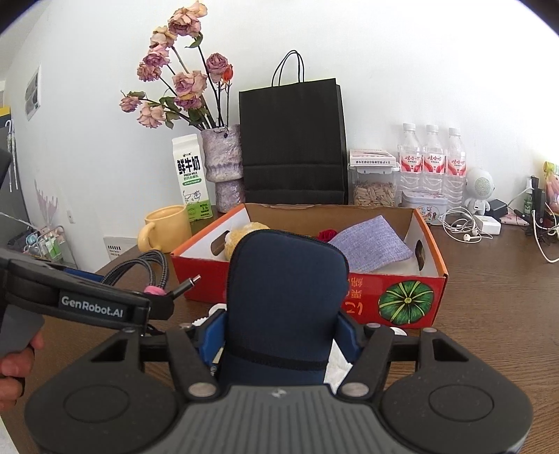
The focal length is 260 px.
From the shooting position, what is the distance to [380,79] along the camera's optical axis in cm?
51.7

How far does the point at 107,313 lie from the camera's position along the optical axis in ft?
0.412

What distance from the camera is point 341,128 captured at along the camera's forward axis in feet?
1.705

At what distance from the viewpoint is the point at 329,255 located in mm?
121

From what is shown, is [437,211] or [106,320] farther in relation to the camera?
[437,211]

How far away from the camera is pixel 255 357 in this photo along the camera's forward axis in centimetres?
11.4

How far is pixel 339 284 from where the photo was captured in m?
0.121

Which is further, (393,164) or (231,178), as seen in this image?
(231,178)

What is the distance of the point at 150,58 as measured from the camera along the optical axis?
0.410m

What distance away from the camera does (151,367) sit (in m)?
0.233

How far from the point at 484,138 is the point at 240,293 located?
733mm

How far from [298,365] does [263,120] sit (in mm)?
590

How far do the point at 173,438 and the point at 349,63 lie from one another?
0.740 m

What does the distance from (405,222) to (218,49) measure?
2.361 ft

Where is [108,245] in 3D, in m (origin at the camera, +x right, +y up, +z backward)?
(-0.927, 0.038, -1.183)

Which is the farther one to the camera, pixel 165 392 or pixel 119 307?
pixel 119 307

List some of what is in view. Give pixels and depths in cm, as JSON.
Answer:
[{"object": "box", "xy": [384, 290], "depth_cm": 24.2}, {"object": "dark blue zip case", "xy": [283, 297], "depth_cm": 11.9}]

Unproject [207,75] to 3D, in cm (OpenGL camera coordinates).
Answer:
(-16.7, 40.8, -48.4)
